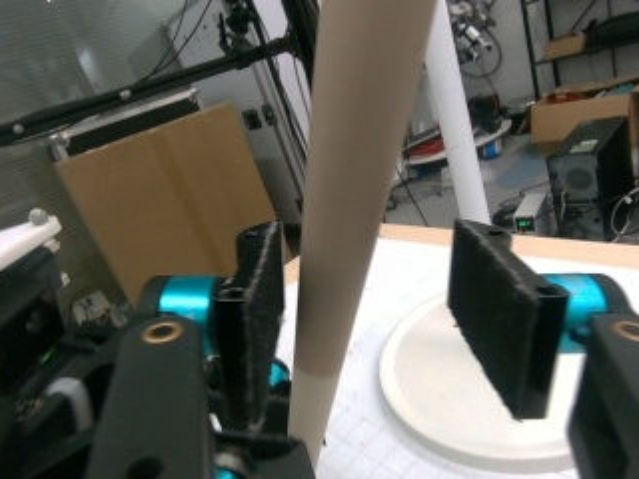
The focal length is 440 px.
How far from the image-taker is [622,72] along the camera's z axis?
2712mm

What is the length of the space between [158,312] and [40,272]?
0.120 m

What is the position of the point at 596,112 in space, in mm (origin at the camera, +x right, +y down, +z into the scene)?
(1413, -648, 2186)

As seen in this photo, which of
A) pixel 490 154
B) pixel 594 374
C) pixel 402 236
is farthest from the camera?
pixel 490 154

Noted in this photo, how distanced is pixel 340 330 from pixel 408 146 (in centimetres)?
293.4

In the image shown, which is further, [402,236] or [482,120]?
[482,120]

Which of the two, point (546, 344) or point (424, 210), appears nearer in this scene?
point (546, 344)

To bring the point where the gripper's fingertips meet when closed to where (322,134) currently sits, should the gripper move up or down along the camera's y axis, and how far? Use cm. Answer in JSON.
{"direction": "up", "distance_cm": 2.4}

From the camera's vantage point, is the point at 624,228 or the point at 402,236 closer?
the point at 402,236

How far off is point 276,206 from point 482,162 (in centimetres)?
139.2

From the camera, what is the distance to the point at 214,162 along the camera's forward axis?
1.781 meters

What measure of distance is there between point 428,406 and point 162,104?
1.875 metres

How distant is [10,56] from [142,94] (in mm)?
1488

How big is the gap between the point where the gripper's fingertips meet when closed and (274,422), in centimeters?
7.0

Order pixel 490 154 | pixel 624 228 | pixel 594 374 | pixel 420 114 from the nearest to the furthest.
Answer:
pixel 594 374 < pixel 624 228 < pixel 490 154 < pixel 420 114

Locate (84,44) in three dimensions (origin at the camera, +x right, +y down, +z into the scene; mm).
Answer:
(-1205, -1002, 2224)

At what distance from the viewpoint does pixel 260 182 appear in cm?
194.3

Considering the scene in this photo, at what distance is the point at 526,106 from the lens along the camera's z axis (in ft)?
9.634

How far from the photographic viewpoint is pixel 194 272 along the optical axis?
70.10 inches

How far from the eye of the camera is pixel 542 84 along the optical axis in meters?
3.068

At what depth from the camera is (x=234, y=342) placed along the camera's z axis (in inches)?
2.98

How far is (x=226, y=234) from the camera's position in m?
1.846

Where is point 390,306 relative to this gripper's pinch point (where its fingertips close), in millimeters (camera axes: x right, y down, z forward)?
(68, 67, 365)

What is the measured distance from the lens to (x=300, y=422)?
13.1cm

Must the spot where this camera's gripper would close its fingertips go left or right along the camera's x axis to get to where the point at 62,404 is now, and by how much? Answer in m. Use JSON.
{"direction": "left", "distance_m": 0.047}

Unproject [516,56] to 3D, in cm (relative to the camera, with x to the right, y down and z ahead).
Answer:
(140.2, -130.4, 305.9)

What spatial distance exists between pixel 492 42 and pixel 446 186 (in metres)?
1.178
